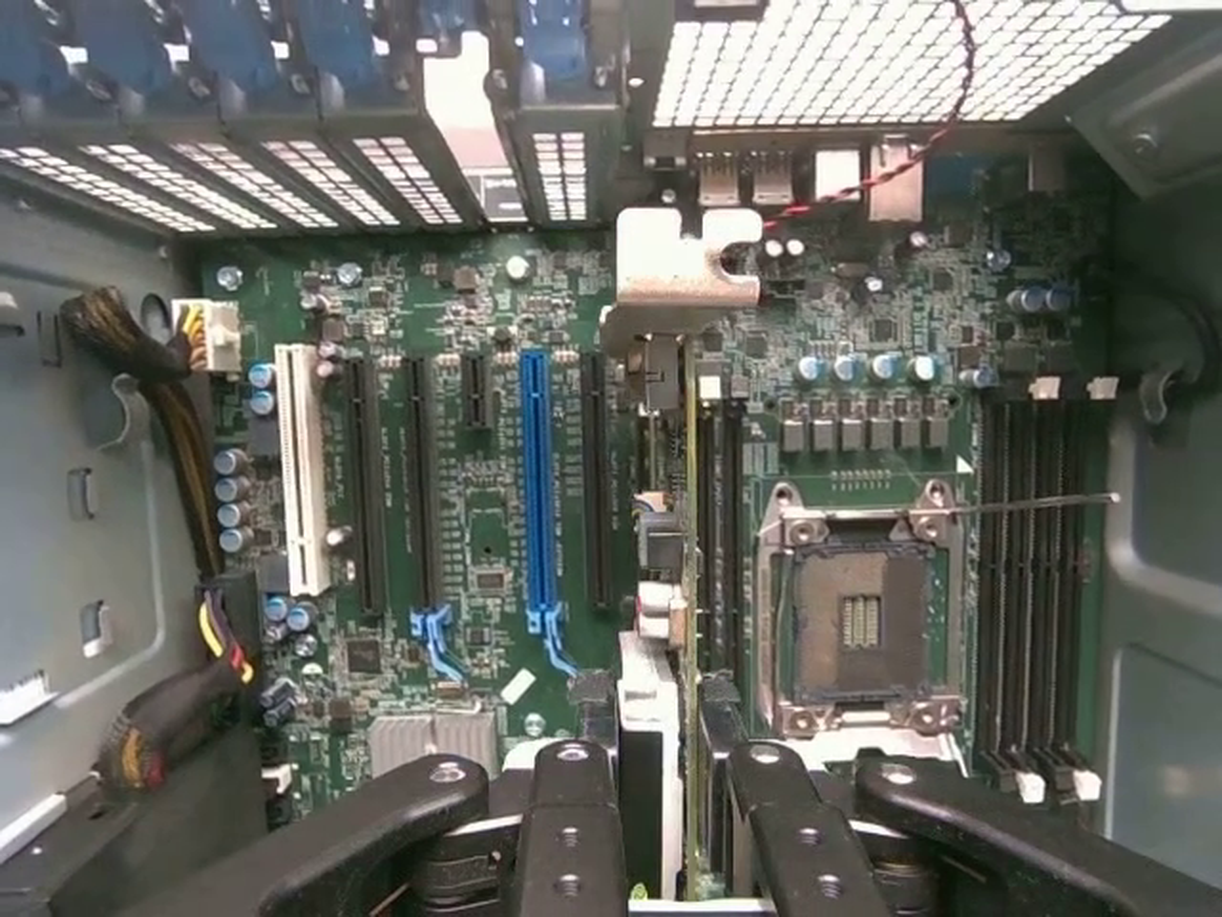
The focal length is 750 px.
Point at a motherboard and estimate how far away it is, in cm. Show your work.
Position in the image: (464, 495)
Edges: (220, 506), (1103, 463)
Span in the image = √((1103 − 220)² + (506 − 463)²) = 884 px
True span ≈ 31.8 cm
Depth = focal length × true span / span in the image = 750 × 31.8 / 884 = 27.0 cm
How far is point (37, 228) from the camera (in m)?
0.193
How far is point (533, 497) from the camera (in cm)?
26.0
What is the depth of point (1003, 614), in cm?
27.6
